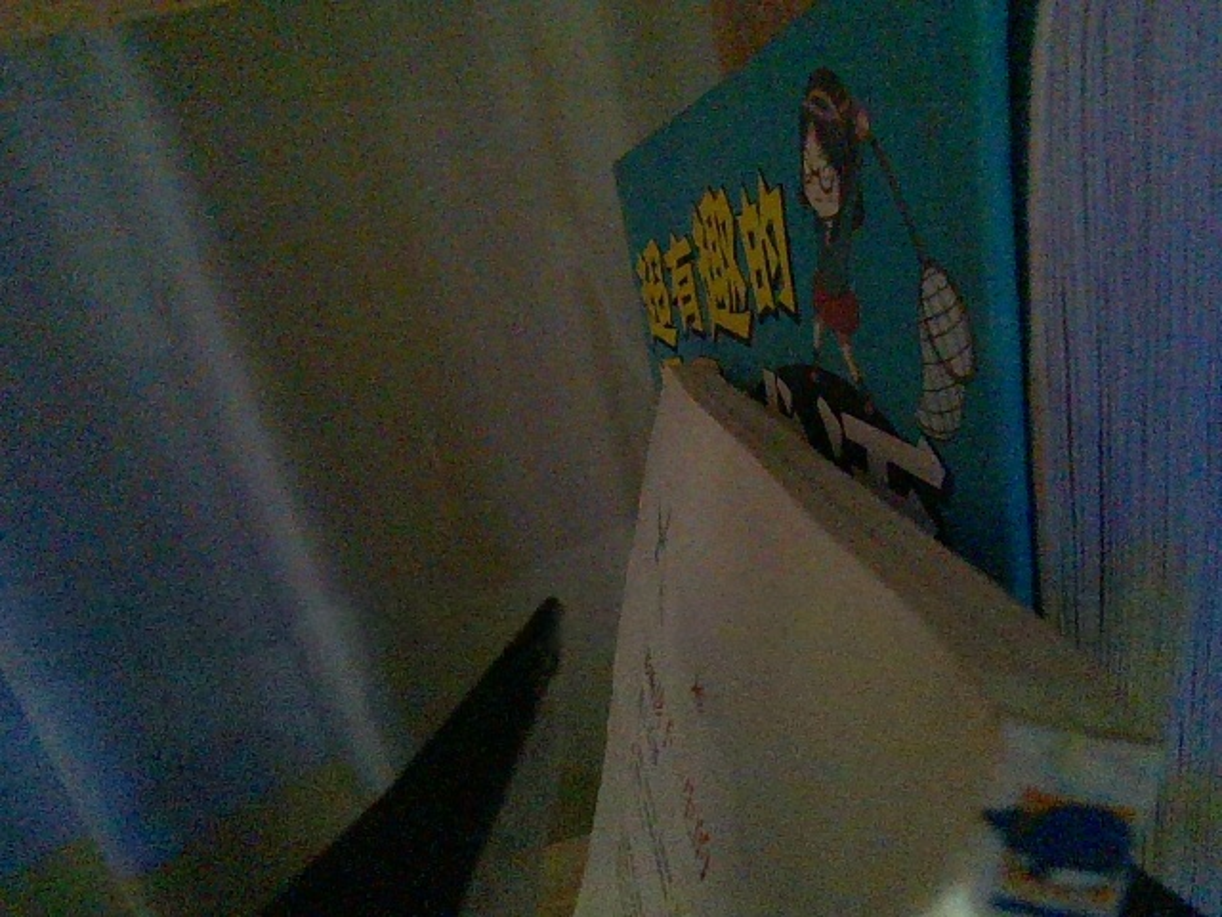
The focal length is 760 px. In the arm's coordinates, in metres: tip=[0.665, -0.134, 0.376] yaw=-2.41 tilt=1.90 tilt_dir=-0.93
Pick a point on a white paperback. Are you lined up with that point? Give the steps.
White paperback: pixel (802, 707)
Where the gripper would land, going straight down: (696, 710)
Gap right in the image ~ 0.011 m
Gap up in the image ~ -0.027 m
Image right, in the arm's axes = (cos(yaw), sin(yaw)) = (cos(-2.41), sin(-2.41)) = (-0.744, -0.668)
Image up, in the arm's axes = (-sin(yaw), cos(yaw)) = (0.668, -0.744)
Move = gap right * image right + gap up * image up = 0.011 * (-0.744, -0.668) + (-0.027) * (0.668, -0.744) = (-0.026, 0.013) m
Goal = tip + move = (0.665, -0.134) + (-0.026, 0.013) = (0.639, -0.121) m
Distance to move = sqrt((-0.026)**2 + 0.013**2) = 0.029 m
Lined up (within 0.02 m)? 0.029 >= 0.02, so no
